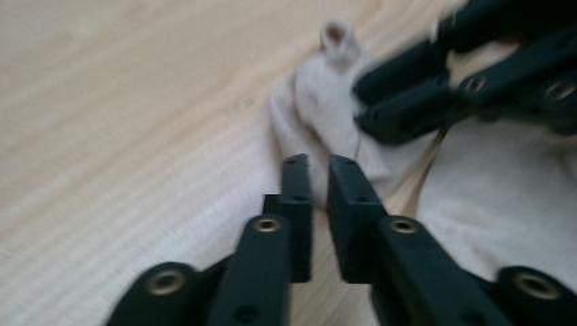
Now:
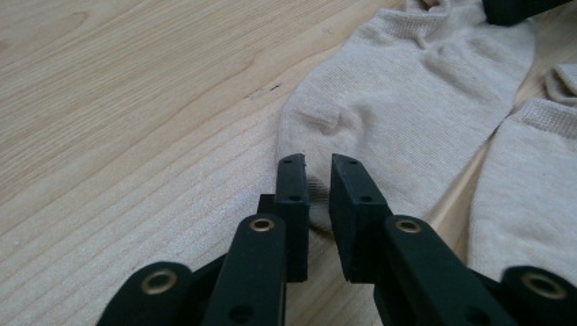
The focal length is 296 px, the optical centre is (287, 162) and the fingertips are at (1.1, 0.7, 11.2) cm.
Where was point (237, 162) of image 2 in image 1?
[215, 172]
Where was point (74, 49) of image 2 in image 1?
[59, 70]
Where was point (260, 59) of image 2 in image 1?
[235, 76]
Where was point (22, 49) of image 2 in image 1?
[9, 71]
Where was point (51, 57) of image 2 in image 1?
[37, 78]
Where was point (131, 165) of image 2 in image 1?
[116, 176]
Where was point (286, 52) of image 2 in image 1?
[259, 69]
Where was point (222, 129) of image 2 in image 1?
[201, 142]
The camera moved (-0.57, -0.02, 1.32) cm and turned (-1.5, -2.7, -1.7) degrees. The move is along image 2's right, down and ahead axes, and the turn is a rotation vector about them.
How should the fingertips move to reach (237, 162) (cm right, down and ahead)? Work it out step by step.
Same point in image 1: (215, 172)
Lens distortion: small
Without the rotation = (215, 172) rotated by (1.5, 2.7, 1.7) degrees = (229, 162)
Parallax in x = 229 - 237 = -8 px, too small to triangulate
Depth ≈ 12.1 cm
Right of the camera = (x - centre x) * depth / focal length = (237 - 287) * 12.1 / 296 = -2.0 cm
Down from the camera = (y - centre y) * depth / focal length = (162 - 162) * 12.1 / 296 = 0.0 cm
Offset = (right, down, depth) - fingertips = (-2.0, 0.0, 12.1) - (1.1, 0.7, 11.2) = (-3.1, -0.7, 0.9) cm
Between the fingers? maybe
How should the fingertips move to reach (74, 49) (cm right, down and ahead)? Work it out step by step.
Same point in image 1: (59, 70)
Lens distortion: small
Without the rotation = (59, 70) rotated by (1.5, 2.7, 1.7) degrees = (81, 58)
Parallax in y = 58 - 49 = 9 px, too small to triangulate
Depth ≈ 15.1 cm
Right of the camera ≈ -11.0 cm
Down from the camera ≈ -5.9 cm
Offset = (right, down, depth) - fingertips = (-11.0, -5.9, 15.1) - (1.1, 0.7, 11.2) = (-12.1, -6.6, 3.9) cm
Between the fingers? no
